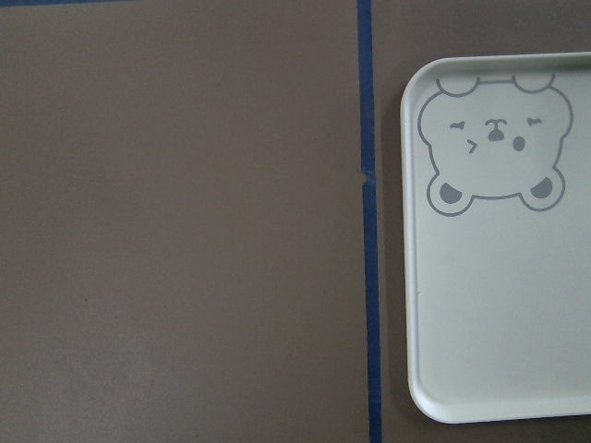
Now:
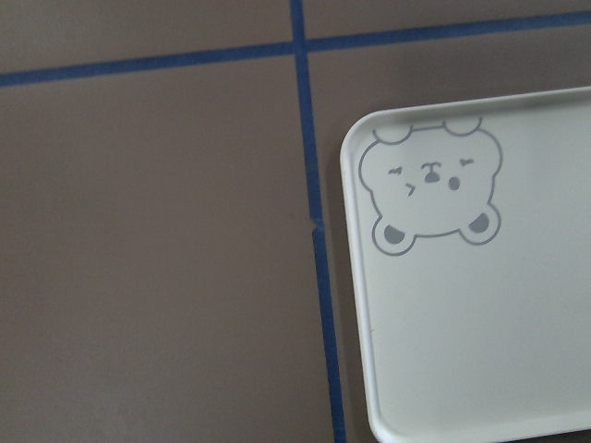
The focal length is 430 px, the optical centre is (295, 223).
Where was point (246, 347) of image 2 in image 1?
[284, 301]
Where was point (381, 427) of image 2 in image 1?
[420, 393]
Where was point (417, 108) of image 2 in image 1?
[488, 58]
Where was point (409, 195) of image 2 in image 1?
[470, 152]
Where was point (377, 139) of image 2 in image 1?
[440, 90]
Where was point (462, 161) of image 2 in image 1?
[529, 121]
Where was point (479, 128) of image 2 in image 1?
[551, 86]
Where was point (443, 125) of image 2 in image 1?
[513, 80]
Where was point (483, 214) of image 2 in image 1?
[547, 179]
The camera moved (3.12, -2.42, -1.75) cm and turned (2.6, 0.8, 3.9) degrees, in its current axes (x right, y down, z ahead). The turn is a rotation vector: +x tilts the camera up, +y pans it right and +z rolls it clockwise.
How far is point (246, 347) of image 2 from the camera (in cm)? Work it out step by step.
Same point in image 1: (284, 301)
Lens distortion: small
With the camera's turn undone = (284, 301) rotated by (-2.6, -0.8, -3.9) degrees = (284, 322)
Shift in x = 284 - 246 = 38 px
Pixels from centre = 284 - 295 = -11 px
Depth = (focal length * move right - pixels from centre * move ahead) / shift = (430 * 3.12 - (-11) * (-1.75)) / 38 = (1341.6 - 19.25) / 38 = 1322.35 / 38 = 34.8 cm
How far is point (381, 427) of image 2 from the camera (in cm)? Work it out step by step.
Same point in image 1: (420, 393)
Lens distortion: small
With the camera's turn undone = (420, 393) rotated by (-2.6, -0.8, -3.9) degrees = (428, 406)
Shift in x = 428 - 381 = 47 px
Pixels from centre = 428 - 295 = 133 px
Depth = (focal length * move right - pixels from centre * move ahead) / shift = (430 * 3.12 - 133 * (-1.75)) / 47 = (1341.6 - (-232.75)) / 47 = 1574.35 / 47 = 33.5 cm
